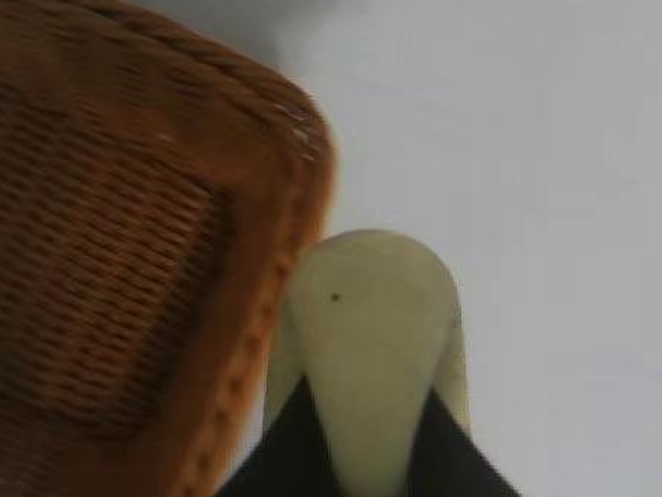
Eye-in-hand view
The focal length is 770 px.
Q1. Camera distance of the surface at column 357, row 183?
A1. I'd estimate 32.6 centimeters.

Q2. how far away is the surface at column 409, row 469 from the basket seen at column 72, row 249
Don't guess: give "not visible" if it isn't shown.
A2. Around 26.9 centimeters.

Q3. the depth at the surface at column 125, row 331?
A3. Roughly 32.3 centimeters.

